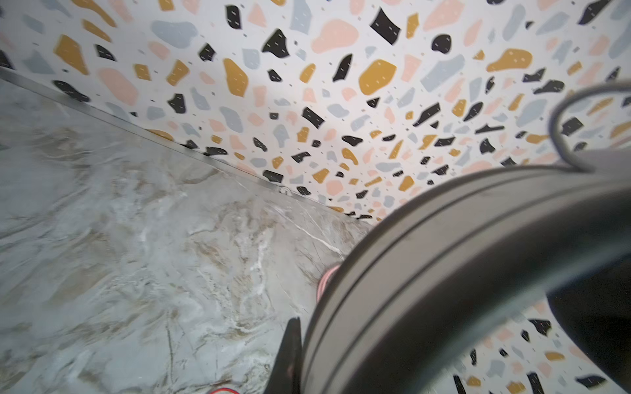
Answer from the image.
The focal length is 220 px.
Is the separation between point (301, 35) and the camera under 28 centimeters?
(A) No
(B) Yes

A

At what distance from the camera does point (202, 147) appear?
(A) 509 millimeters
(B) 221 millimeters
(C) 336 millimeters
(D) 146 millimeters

A

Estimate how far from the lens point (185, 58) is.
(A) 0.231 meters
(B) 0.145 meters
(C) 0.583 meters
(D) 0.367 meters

D

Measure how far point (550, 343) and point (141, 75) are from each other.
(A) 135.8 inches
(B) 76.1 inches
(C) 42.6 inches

C

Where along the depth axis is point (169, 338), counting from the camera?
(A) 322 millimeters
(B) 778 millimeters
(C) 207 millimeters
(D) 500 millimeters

A

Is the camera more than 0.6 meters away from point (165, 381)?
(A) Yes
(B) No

B

